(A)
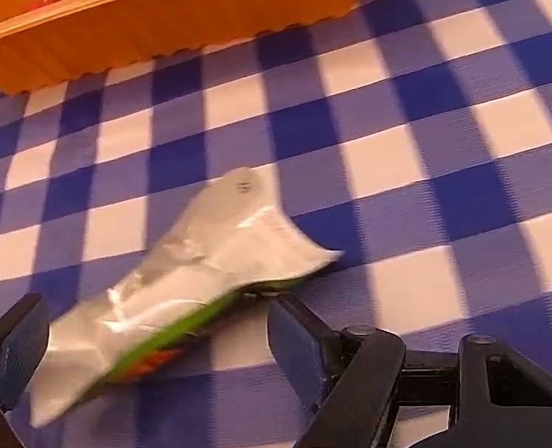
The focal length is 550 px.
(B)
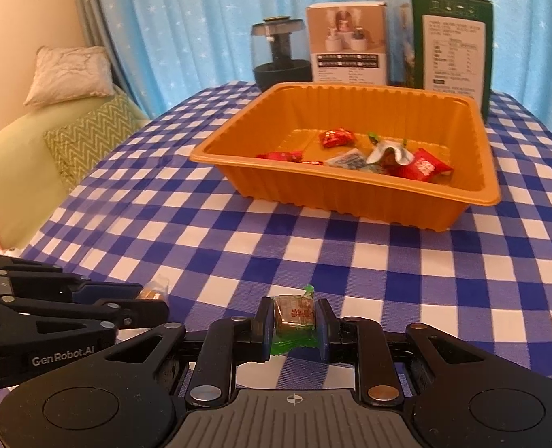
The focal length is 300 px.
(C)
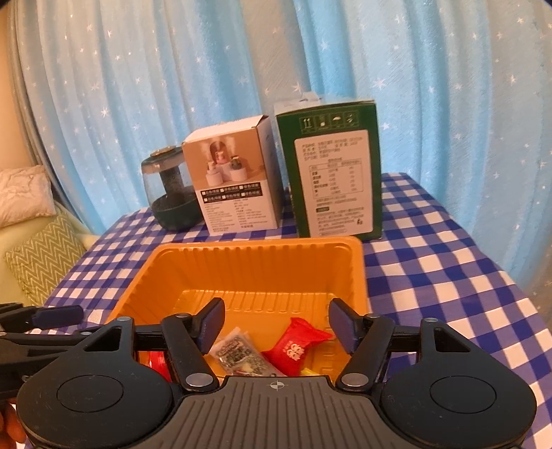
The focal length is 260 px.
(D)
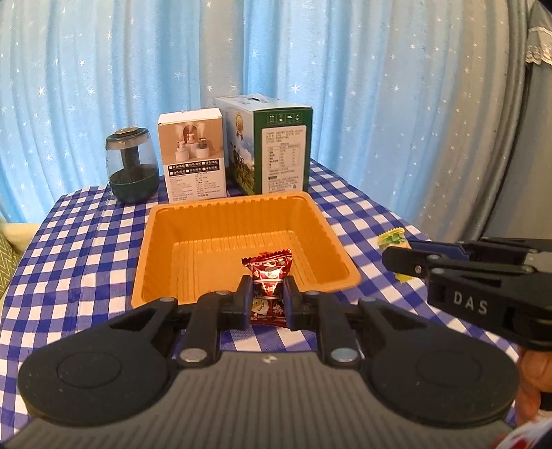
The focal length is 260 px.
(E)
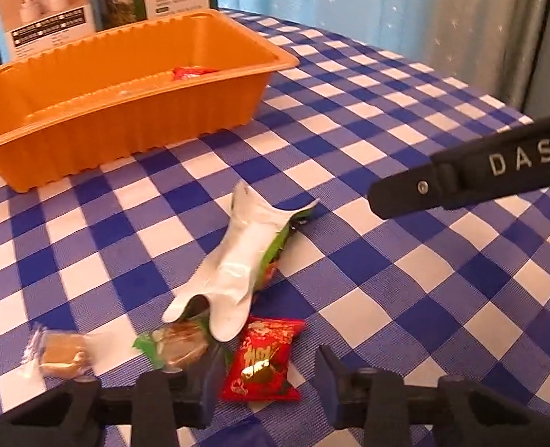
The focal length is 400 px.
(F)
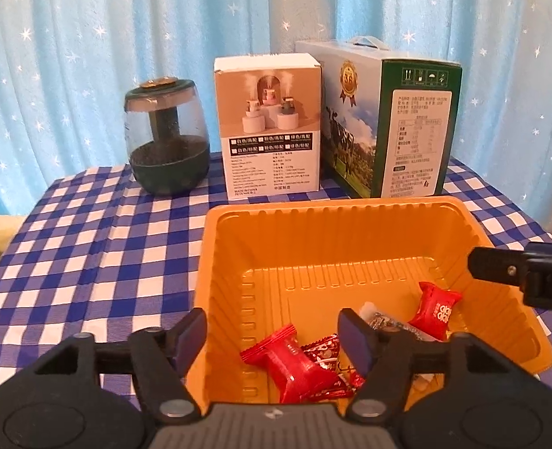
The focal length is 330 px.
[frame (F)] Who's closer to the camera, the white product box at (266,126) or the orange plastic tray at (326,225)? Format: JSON {"value": "orange plastic tray"}
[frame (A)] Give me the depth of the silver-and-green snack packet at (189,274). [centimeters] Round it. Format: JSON {"value_cm": 18}
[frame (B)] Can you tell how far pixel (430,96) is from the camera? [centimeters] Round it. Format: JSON {"value_cm": 31}
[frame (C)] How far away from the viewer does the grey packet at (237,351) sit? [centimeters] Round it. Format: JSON {"value_cm": 24}
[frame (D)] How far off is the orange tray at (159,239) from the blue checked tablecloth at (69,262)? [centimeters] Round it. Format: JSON {"value_cm": 20}
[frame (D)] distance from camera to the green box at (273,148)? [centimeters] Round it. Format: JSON {"value_cm": 47}
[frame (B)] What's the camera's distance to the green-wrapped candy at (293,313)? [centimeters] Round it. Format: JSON {"value_cm": 13}
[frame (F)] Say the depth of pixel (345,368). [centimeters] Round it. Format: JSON {"value_cm": 24}
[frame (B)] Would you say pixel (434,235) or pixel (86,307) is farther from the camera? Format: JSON {"value": "pixel (434,235)"}
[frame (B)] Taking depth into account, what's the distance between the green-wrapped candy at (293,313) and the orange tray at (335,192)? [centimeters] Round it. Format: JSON {"value_cm": 15}
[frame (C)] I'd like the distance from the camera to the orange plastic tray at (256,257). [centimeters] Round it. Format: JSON {"value_cm": 31}
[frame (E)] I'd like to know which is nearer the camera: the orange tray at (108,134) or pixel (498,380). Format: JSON {"value": "pixel (498,380)"}
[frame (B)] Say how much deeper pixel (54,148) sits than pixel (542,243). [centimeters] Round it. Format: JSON {"value_cm": 78}
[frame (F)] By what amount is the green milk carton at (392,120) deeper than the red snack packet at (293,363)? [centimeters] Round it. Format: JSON {"value_cm": 12}
